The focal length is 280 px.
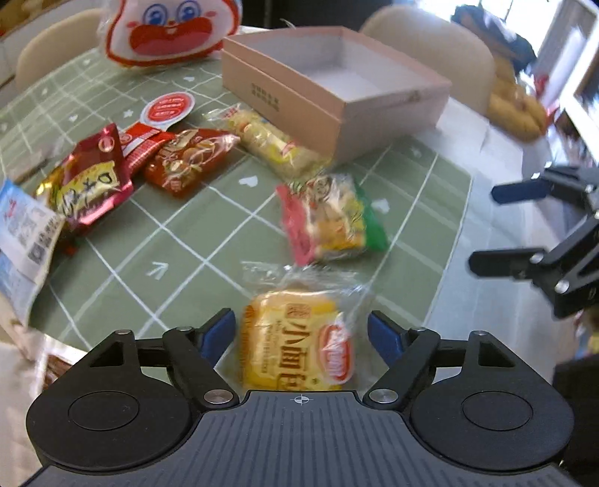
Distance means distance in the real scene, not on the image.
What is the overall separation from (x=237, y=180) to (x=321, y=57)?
271 mm

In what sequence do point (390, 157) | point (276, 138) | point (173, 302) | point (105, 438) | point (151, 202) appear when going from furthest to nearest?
point (390, 157), point (276, 138), point (151, 202), point (173, 302), point (105, 438)

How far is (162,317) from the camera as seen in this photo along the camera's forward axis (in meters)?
0.155

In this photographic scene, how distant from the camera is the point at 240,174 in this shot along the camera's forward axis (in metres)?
0.222

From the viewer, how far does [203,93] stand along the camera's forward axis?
28.9 cm

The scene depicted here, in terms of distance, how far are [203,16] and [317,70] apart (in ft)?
0.628

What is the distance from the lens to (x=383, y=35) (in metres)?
0.572

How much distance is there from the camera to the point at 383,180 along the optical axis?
0.239 m

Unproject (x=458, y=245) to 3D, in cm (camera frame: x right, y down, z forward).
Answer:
(13.7, -0.2, 21.5)

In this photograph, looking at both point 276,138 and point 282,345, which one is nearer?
point 282,345

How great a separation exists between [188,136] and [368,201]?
0.164m

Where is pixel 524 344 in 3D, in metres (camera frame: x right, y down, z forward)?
(0.192, 0.083, 0.171)

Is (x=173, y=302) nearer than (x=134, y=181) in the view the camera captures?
Yes

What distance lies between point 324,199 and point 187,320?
0.120m

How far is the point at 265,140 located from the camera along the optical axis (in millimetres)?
220

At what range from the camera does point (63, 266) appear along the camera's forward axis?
15.8 cm

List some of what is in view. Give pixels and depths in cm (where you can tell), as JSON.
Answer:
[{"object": "yellow pack", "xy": [270, 144], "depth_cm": 21.8}, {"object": "yellow wrapped bun", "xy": [296, 345], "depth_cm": 12.1}, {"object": "red-green snack pack", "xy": [331, 217], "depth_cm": 18.6}, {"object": "blue-white pack", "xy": [23, 232]}, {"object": "open pink box", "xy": [330, 86]}]

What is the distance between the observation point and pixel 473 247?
0.217m
